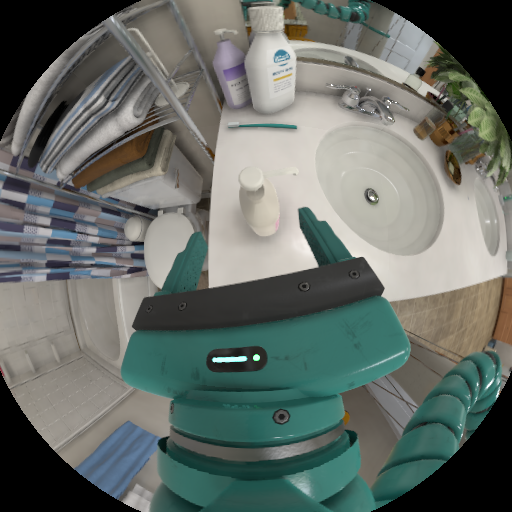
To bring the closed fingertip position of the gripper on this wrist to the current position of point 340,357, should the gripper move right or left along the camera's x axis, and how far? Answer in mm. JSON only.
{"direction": "right", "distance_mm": 28}

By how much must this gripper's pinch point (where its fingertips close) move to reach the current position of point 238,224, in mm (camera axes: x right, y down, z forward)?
(-28, -34, 162)

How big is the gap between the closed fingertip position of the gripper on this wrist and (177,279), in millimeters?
78

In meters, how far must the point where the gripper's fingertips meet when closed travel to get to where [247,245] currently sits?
0.160

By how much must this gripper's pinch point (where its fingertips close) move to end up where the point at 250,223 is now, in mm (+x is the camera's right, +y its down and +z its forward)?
(-2, -16, 58)

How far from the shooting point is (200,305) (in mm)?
64

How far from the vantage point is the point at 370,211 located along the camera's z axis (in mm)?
401

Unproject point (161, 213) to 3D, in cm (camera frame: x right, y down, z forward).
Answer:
(-52.9, -23.8, 82.4)

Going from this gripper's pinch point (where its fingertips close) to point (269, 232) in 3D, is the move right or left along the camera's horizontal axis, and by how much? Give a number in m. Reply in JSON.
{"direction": "right", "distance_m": 0.027}

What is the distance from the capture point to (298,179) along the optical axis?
299mm

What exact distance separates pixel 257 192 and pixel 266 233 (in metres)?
0.103

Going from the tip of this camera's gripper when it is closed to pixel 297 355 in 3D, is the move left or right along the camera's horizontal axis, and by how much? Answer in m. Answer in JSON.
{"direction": "right", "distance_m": 0.017}

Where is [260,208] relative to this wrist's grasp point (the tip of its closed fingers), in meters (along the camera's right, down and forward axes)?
(0.010, -0.029, 0.037)

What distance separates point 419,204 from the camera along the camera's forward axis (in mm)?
334

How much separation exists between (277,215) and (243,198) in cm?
4.7

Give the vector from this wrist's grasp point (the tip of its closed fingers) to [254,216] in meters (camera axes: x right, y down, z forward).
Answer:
(0.004, -0.022, 0.045)

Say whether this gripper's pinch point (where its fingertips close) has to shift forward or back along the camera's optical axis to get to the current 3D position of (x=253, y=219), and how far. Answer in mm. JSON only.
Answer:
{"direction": "forward", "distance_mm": 49}

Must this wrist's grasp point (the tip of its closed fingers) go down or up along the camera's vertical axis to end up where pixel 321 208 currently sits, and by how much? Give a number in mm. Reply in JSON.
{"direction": "up", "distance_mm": 65}

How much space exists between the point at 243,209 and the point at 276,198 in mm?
43

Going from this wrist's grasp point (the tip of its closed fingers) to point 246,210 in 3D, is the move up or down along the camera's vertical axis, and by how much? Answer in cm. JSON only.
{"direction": "up", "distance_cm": 3.0}
